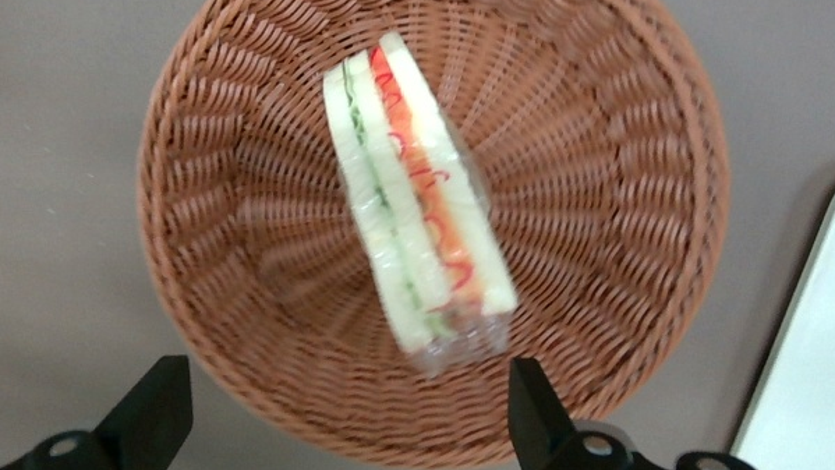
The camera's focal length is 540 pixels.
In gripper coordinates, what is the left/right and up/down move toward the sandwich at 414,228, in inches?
0.8 inches to the right, then 1.2 inches up
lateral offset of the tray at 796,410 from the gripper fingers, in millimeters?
271 millimeters to the right
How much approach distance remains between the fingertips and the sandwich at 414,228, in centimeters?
about 5.7 centimeters
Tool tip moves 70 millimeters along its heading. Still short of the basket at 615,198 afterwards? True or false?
true
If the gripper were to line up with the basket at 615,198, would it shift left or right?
right
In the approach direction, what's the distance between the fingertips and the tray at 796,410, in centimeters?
about 16.3 centimeters
